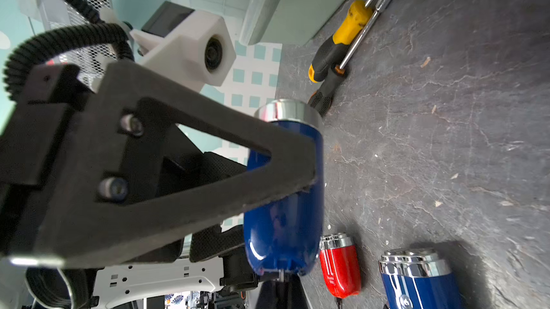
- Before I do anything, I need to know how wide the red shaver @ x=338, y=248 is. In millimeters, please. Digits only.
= 45
